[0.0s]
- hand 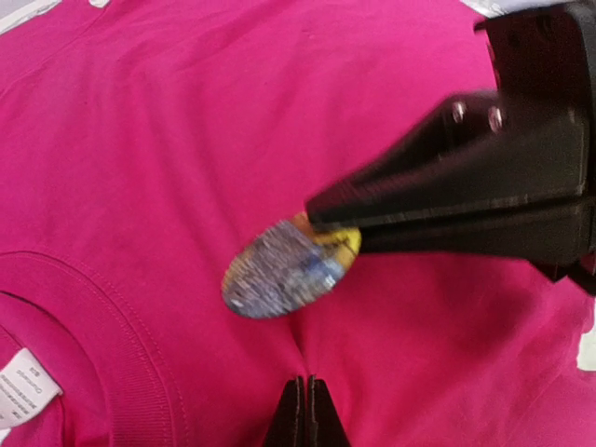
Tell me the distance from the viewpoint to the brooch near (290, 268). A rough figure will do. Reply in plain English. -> 8 centimetres, roughly.
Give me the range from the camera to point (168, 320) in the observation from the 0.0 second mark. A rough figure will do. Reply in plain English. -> 11 centimetres from the camera.
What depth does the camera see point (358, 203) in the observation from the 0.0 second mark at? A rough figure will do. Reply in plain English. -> 8 centimetres from the camera.
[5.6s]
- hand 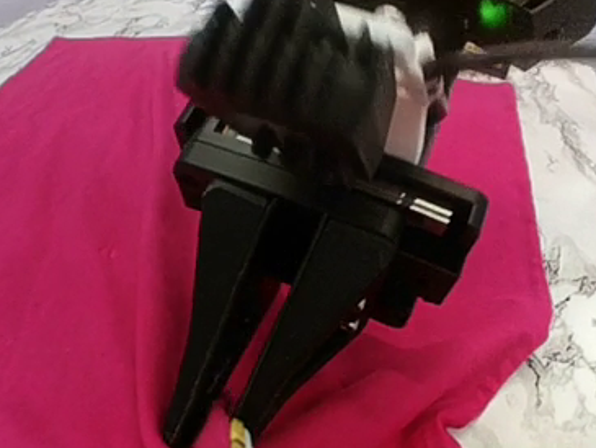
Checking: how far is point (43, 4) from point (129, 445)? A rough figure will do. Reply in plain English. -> That's roughly 70 centimetres.
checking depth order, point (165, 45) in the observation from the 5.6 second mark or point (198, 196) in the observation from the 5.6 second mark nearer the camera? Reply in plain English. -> It looks like point (198, 196) in the observation from the 5.6 second mark is nearer.
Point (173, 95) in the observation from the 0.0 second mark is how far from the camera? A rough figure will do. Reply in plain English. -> Point (173, 95) in the observation from the 0.0 second mark sits about 16 centimetres away.
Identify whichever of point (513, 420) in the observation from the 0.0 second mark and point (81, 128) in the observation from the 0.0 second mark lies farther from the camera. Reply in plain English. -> Point (81, 128) in the observation from the 0.0 second mark sits farther back.
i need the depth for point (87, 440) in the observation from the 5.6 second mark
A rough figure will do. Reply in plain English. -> About 19 centimetres from the camera.
